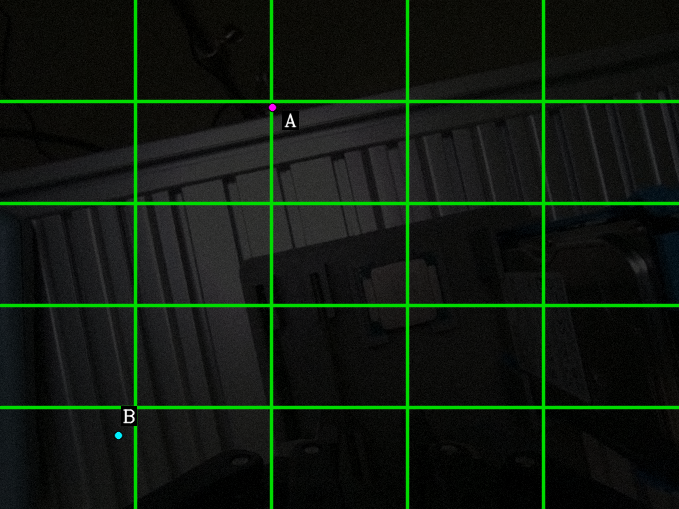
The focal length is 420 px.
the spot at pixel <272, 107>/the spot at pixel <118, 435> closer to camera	the spot at pixel <118, 435>
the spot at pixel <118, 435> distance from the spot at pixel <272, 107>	100.7 cm
